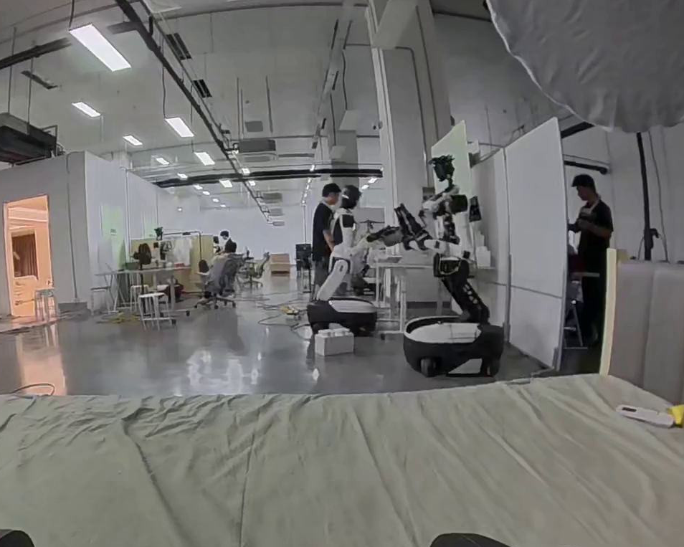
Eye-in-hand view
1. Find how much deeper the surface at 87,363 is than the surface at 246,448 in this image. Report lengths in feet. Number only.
8.3
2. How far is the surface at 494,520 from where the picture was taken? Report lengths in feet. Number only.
1.6
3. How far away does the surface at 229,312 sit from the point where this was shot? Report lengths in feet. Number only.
19.2
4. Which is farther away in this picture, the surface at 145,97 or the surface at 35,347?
surface at 145,97
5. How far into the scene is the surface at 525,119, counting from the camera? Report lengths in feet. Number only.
23.5
